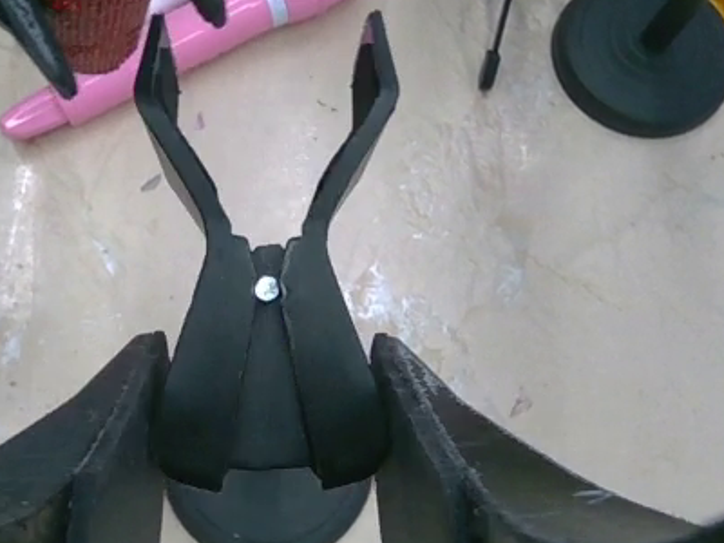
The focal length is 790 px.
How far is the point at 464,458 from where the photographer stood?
89 millimetres

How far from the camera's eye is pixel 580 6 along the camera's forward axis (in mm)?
491

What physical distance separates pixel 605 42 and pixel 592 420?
223mm

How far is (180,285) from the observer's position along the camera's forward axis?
1.402ft

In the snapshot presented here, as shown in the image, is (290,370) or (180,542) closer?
(290,370)

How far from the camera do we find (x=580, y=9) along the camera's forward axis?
49.0cm

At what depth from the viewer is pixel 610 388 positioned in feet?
1.45

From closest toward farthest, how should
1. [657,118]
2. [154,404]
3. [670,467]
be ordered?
[154,404]
[670,467]
[657,118]

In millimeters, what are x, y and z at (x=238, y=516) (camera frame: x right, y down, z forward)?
(-62, 122, 388)

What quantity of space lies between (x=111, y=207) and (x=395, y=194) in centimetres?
16.3

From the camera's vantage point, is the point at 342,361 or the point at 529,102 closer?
the point at 342,361

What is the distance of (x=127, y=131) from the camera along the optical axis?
449 millimetres

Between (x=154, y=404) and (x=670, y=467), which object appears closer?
(x=154, y=404)

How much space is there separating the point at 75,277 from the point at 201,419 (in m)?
0.33

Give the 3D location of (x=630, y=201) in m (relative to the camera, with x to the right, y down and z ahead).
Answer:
(0.155, -0.041, 0.474)

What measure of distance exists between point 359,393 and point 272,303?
0.02m

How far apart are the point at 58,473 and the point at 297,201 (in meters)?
0.38

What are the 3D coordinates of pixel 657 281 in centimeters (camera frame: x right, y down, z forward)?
(16.5, 0.5, 46.2)

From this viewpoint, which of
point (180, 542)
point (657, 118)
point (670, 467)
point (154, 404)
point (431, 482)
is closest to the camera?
point (431, 482)

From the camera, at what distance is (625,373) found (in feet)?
1.46

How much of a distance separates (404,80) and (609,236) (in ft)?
0.49

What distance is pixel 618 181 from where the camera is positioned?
477 mm

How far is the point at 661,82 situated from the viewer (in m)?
0.48
